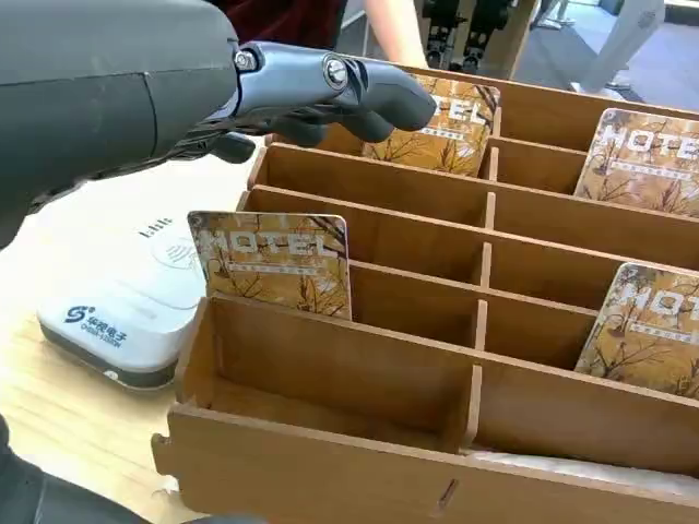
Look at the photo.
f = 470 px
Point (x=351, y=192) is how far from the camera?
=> about 219 millimetres
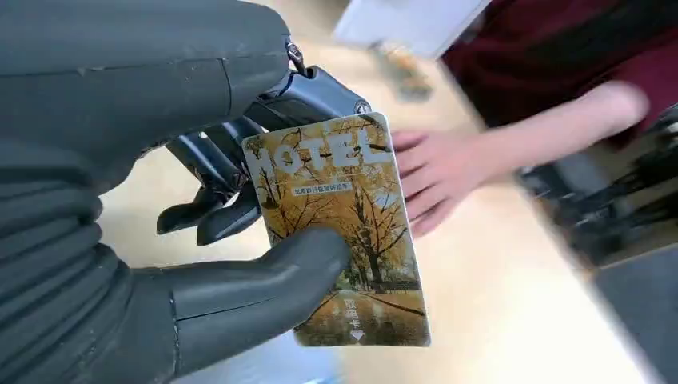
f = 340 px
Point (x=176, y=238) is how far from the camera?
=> about 193 millimetres
